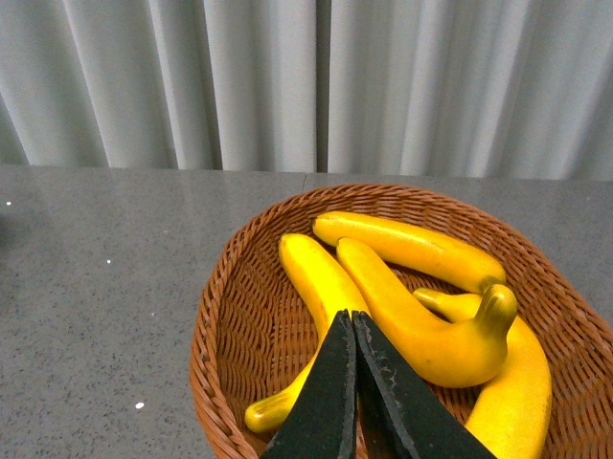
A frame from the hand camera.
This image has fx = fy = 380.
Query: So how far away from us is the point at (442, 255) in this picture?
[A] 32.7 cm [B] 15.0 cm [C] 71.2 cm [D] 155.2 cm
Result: [A] 32.7 cm
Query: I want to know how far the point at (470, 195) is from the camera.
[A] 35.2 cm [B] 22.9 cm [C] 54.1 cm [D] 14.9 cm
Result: [C] 54.1 cm
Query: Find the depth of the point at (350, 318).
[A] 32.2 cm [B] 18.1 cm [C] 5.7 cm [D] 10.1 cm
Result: [D] 10.1 cm
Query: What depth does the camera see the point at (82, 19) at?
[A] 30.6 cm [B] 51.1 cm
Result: [B] 51.1 cm
